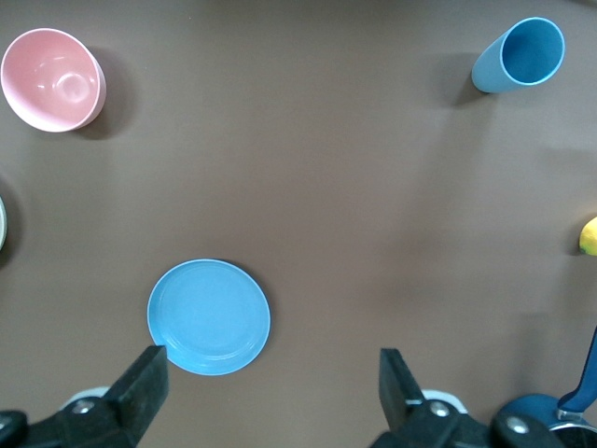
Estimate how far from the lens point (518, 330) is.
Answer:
about 0.600 m
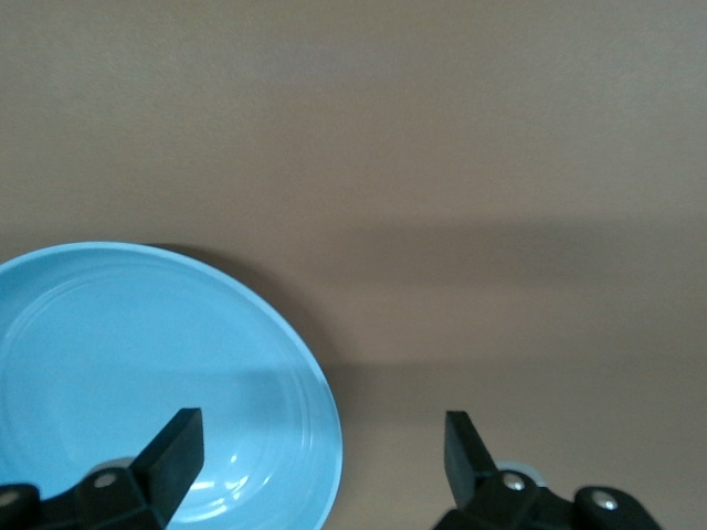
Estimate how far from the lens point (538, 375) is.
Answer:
about 0.218 m
